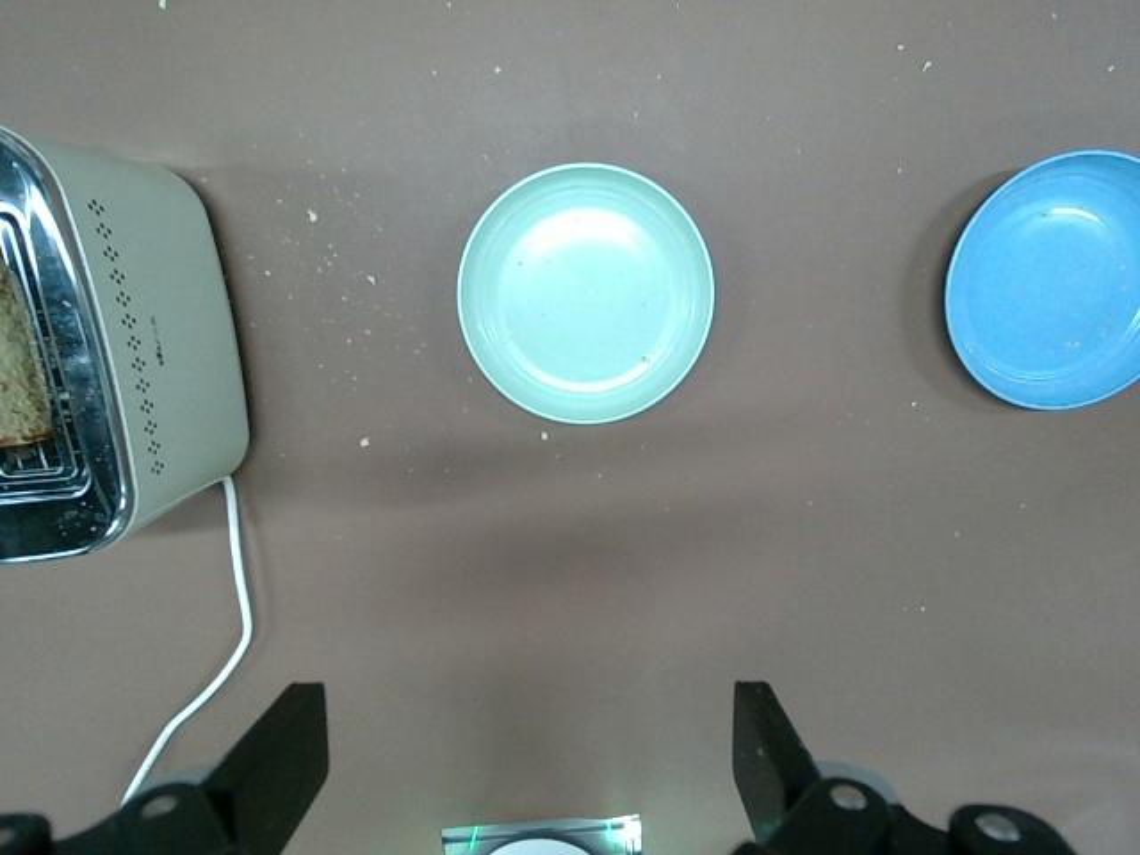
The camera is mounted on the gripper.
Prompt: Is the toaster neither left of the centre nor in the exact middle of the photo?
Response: no

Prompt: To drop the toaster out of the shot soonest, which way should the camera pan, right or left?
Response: right

